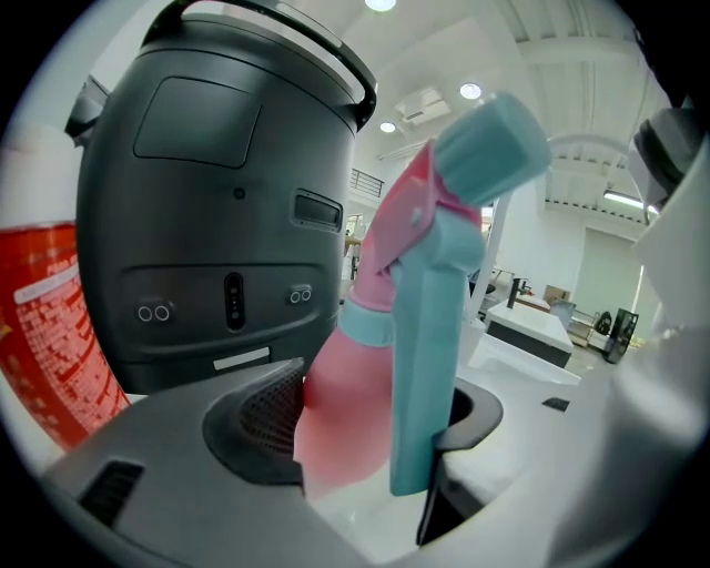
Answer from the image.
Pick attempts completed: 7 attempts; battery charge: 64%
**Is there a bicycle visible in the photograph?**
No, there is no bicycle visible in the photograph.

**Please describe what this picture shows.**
The picture shows a fisheye view of a bright indoor space in which a gripper is positioned around a pink and teal spray bottle, with a large dark machine behind it and a red container at the left.

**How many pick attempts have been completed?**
A total of 7 pick attempts have been completed.

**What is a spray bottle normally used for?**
Dispensing liquid as a spray.

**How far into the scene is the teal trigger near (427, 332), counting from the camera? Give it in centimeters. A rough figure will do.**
5 centimeters

